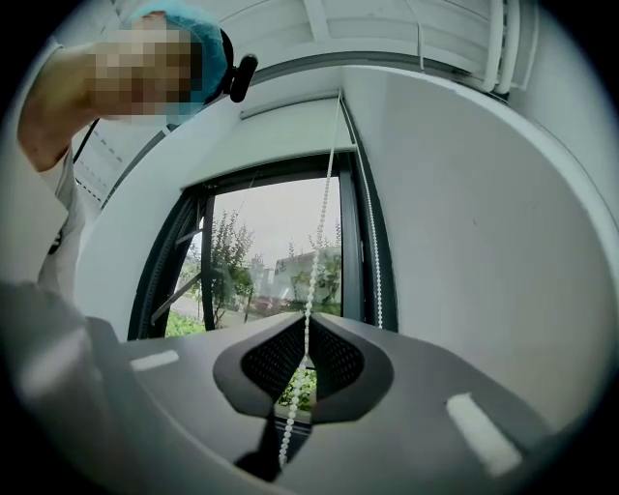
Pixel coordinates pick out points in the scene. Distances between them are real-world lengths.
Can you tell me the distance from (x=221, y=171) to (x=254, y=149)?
6.01 inches

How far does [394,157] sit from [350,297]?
239 mm

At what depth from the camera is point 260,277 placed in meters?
0.574

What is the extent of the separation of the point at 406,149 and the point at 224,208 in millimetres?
727

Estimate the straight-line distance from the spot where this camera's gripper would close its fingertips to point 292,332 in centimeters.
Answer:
2.2

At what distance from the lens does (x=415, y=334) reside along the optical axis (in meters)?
0.128

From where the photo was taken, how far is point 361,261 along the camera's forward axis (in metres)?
0.274

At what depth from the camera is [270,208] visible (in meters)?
0.583

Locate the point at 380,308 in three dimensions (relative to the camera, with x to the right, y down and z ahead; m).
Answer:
(0.104, 0.094, 0.195)

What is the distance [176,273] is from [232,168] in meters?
0.501

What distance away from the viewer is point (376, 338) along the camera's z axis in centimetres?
6.2

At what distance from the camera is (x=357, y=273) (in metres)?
0.262

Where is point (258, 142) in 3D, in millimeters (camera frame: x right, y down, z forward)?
(-213, -427, 514)

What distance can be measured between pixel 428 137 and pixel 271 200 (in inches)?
22.43

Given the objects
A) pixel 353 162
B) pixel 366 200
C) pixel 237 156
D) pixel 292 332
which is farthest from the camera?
pixel 237 156

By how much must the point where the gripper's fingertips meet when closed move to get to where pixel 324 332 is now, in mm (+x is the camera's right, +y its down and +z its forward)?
(16, 0, -25)

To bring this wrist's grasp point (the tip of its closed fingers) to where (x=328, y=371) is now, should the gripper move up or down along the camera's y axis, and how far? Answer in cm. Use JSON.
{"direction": "down", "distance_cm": 2.6}

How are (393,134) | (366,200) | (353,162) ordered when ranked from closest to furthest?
(393,134) < (366,200) < (353,162)

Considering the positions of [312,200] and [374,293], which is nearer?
[374,293]

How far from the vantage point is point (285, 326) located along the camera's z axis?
0.266 feet

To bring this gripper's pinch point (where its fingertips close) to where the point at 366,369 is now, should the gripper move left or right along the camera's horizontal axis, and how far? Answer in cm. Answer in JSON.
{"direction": "right", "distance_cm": 2.8}

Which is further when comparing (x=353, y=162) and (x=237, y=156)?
(x=237, y=156)

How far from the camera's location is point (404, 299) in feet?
0.548

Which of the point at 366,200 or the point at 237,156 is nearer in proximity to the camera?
the point at 366,200

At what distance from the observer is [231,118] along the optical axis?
72.7 centimetres

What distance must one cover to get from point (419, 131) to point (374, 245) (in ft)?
0.589

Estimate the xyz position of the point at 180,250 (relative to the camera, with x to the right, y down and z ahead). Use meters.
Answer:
(-0.570, 0.022, 0.518)
